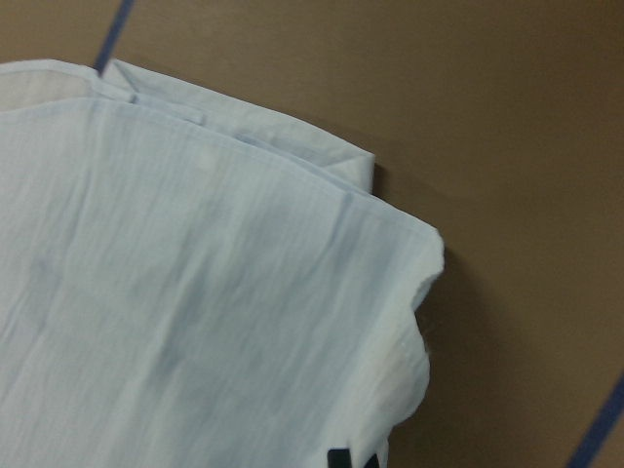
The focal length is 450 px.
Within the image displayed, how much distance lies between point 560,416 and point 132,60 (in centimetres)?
35.3

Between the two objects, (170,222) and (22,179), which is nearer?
(170,222)

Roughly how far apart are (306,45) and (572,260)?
0.206 metres

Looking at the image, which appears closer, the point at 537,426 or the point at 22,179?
the point at 537,426

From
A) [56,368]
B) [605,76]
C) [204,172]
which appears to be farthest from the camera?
[56,368]

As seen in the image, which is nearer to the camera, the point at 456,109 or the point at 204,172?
the point at 456,109

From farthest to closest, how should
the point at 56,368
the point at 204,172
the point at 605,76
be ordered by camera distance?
1. the point at 56,368
2. the point at 204,172
3. the point at 605,76

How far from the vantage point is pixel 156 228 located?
0.314m

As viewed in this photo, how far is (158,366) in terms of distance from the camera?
0.309m

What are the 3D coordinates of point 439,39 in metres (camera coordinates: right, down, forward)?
(0.076, -0.116, 0.272)

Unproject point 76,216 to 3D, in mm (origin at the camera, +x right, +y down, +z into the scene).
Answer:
(-172, -11, 327)

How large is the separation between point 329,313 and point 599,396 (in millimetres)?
155

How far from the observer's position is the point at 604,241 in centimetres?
24.7

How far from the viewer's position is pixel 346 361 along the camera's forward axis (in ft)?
0.883

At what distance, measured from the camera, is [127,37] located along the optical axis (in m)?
0.319

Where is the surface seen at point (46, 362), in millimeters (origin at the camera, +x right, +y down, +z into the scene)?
(-199, 97, 335)

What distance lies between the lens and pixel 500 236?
26.0cm

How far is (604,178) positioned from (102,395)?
1.155 ft

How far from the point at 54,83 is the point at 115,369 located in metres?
0.210

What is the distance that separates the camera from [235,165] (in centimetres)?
30.0

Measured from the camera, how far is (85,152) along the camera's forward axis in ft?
1.046

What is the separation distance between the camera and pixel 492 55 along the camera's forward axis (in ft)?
0.866

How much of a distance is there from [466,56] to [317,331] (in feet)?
0.616
